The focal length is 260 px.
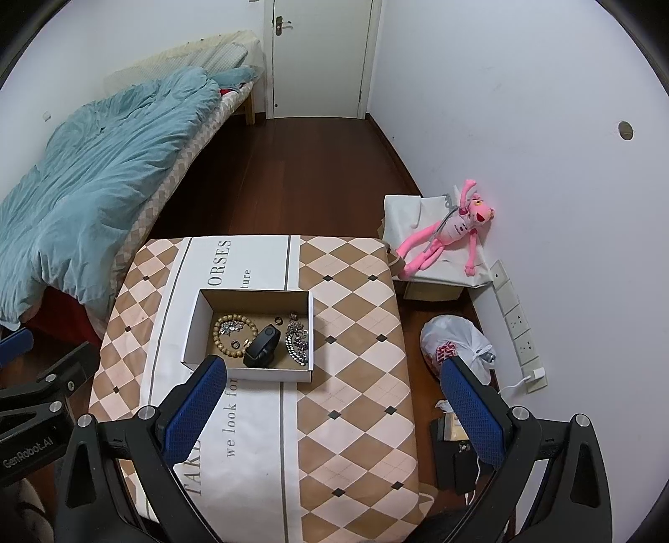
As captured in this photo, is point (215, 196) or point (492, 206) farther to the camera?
point (215, 196)

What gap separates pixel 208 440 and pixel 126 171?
2.245 feet

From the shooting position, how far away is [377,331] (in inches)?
16.60

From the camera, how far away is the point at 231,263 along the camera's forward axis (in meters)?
0.48

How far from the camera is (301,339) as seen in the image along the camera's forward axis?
0.40 m

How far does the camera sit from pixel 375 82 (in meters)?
1.72

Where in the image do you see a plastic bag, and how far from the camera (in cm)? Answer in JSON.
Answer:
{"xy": [458, 347], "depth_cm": 69.3}

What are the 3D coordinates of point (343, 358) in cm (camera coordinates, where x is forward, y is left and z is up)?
(39.2, -1.7, -11.6)

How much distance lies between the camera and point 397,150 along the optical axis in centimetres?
154.8

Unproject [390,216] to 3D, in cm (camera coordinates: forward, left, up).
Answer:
(97.9, -23.1, 26.9)

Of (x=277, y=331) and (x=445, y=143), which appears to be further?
(x=445, y=143)

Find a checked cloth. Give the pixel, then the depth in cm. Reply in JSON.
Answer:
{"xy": [356, 318], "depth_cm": 43.4}

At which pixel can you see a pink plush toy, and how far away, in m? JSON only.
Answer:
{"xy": [448, 234], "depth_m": 0.845}

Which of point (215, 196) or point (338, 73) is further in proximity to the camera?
point (338, 73)

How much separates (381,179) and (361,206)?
330 mm

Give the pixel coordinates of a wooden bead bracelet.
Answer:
(232, 334)

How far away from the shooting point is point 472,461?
605mm

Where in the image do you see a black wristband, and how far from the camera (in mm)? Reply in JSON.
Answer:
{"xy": [262, 346], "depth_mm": 339}

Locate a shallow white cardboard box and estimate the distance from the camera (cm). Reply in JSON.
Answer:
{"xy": [193, 330], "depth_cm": 33.6}

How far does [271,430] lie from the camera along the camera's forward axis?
31.9cm

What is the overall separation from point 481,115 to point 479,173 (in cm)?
23.0

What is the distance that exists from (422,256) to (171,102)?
1382 millimetres

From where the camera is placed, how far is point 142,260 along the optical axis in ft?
1.54
